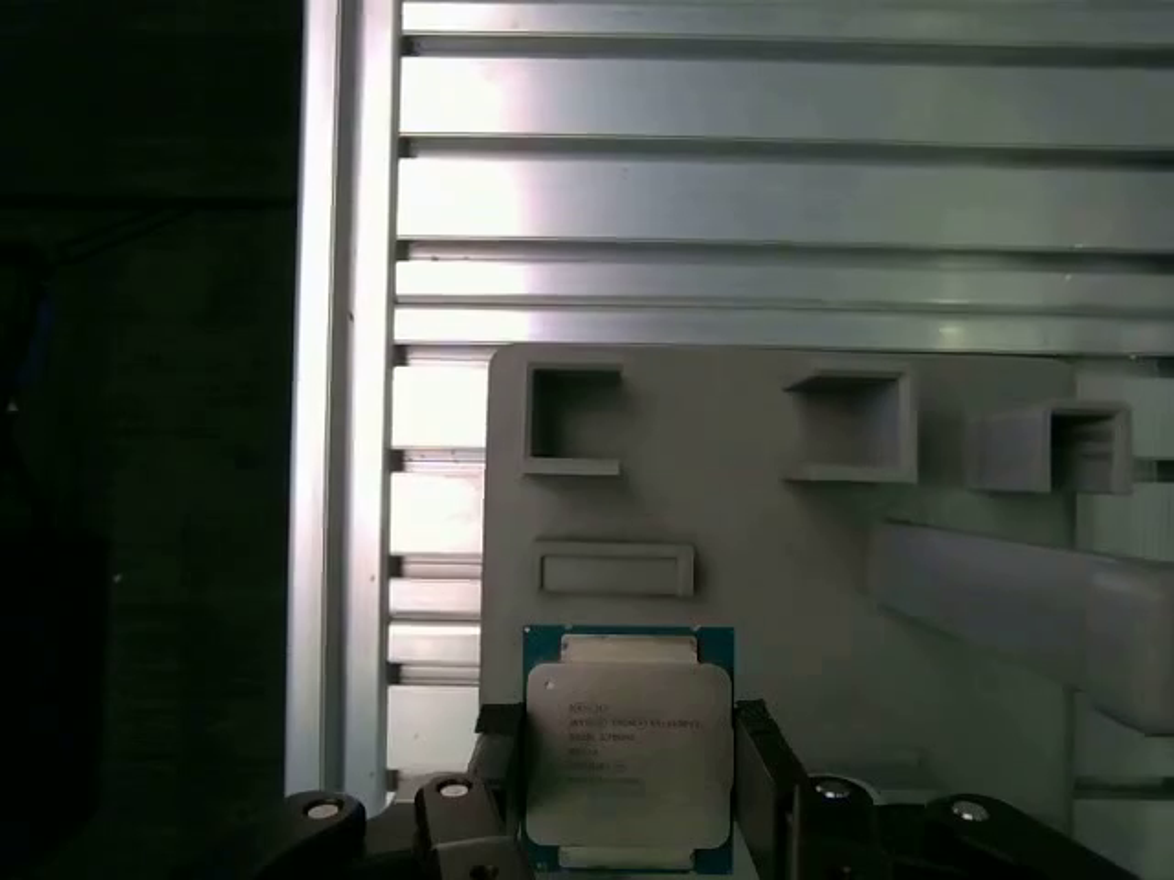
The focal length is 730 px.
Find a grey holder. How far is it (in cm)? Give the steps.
Location: (1004, 450)
Edge pixels: (1049, 402), (1049, 492)
Size in pixels = 492 - 402 = 90 px
Actual size ≈ 2.8 cm
Distance = focal length * actual size / size in pixels = 730 * 2.8 / 90 = 22.7 cm
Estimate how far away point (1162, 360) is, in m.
0.276
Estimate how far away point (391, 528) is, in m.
0.275
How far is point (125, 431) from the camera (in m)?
1.111
